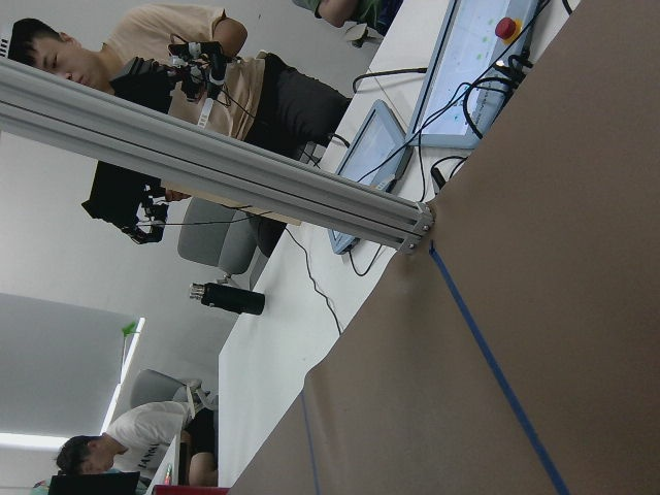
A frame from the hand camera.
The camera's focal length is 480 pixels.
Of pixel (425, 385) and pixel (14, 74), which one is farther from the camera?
It's pixel (425, 385).
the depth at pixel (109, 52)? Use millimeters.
1419mm or so.
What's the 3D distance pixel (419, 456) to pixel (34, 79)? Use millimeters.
I get 551mm.
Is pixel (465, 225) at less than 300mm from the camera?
no
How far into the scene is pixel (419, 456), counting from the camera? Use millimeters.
It's 546mm away.
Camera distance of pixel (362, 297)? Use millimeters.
Pixel (362, 297) sits about 961mm away.
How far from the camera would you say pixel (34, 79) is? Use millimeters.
That's 433mm.
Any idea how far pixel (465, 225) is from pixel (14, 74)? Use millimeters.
485mm or so.
